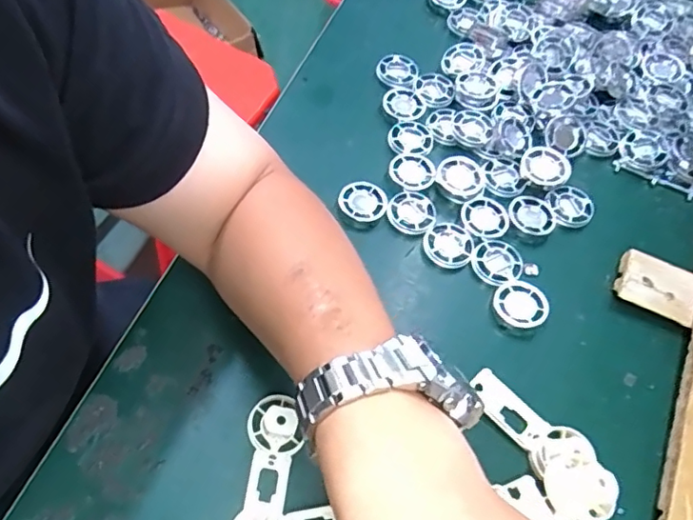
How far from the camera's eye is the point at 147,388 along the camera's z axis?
378 mm

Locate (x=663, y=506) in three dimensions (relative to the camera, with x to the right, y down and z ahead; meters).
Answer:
(0.206, 0.162, 0.397)

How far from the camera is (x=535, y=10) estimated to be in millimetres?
618

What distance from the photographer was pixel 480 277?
1.517 feet

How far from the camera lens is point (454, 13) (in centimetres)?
61.2

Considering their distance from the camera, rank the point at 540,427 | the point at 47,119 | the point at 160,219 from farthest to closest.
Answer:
the point at 540,427
the point at 160,219
the point at 47,119

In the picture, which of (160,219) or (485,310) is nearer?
(160,219)

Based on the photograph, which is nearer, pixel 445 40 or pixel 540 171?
pixel 540 171

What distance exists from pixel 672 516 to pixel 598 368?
104 mm

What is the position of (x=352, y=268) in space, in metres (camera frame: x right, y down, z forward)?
(0.003, 0.005, 0.314)

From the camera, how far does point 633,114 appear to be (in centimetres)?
56.7

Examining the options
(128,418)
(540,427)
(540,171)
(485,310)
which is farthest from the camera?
(540,171)

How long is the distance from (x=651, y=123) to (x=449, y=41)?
7.98 inches

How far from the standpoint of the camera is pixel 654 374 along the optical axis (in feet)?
1.47

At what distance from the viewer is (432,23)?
0.62 m

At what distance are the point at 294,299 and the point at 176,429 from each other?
0.15 meters

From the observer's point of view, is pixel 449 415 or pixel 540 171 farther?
pixel 540 171

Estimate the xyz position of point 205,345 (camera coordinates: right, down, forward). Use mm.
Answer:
(-104, 62, 403)

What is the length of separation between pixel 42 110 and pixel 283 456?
254mm

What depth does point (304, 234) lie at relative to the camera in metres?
0.33

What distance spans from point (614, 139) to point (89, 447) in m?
0.52

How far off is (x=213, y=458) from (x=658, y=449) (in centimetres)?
30.7

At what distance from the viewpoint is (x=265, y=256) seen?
0.31 m
